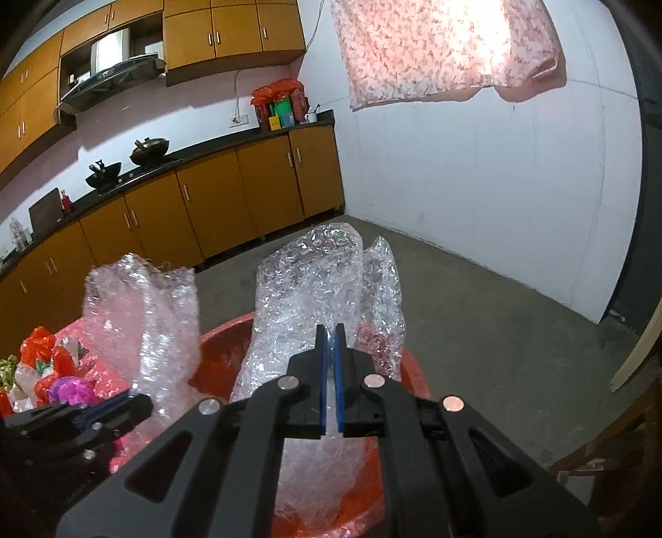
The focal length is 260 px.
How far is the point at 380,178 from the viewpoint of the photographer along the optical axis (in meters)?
1.54

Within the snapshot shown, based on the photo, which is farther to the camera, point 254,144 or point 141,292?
point 254,144

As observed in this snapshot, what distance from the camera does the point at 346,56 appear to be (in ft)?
3.94

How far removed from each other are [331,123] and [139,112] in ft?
5.21

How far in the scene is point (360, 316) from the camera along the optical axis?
0.13 m

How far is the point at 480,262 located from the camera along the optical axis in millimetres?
1145

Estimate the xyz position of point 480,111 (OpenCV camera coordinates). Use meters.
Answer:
(0.641, -0.676, 0.782)

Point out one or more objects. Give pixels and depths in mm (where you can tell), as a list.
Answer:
- floor [476, 315]: 882 mm
- wooden chair [612, 447]

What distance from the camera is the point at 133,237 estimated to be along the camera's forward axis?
1.25 meters

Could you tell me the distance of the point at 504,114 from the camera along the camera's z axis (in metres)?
0.70

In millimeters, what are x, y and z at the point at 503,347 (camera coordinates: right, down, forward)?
(612, 273, 711)

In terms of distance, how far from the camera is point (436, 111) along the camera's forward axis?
968 mm

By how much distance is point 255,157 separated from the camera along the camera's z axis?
4.953 feet

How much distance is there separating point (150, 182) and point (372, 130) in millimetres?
1411

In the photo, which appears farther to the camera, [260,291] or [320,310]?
[260,291]

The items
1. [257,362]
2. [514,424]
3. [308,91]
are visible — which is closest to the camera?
[257,362]

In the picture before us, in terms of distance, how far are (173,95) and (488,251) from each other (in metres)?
2.47

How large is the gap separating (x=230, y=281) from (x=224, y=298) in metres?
0.18
